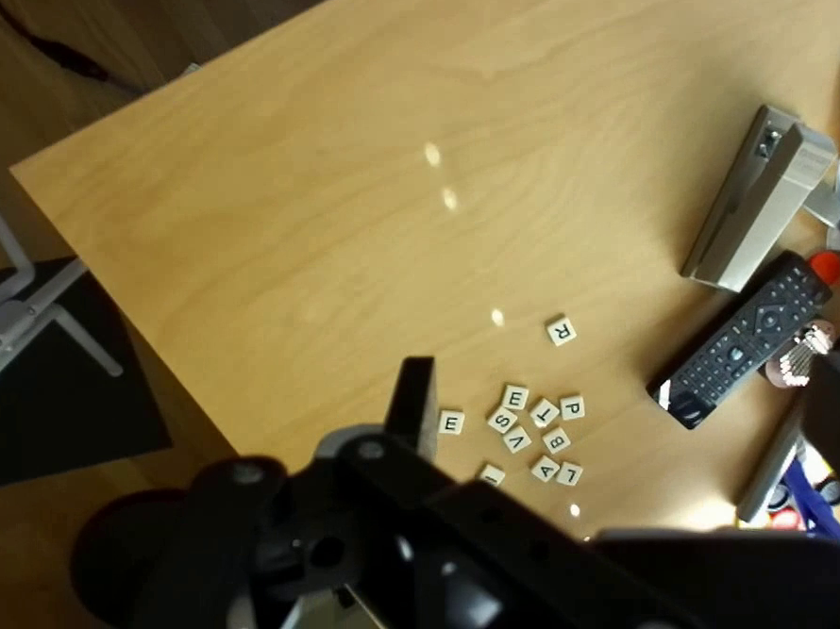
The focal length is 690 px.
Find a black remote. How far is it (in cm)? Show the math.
Position in the image: (785, 295)
Edges: (664, 409), (813, 271)
Size in the image = √((813 - 664)² + (409 - 271)²) = 203 px
Actual size ≈ 16.1 cm
Distance = focal length × actual size / size in the image = 690 × 16.1 / 203 = 54.7 cm
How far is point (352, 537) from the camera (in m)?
0.115
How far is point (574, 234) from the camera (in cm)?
52.1
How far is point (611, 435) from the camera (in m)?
0.592
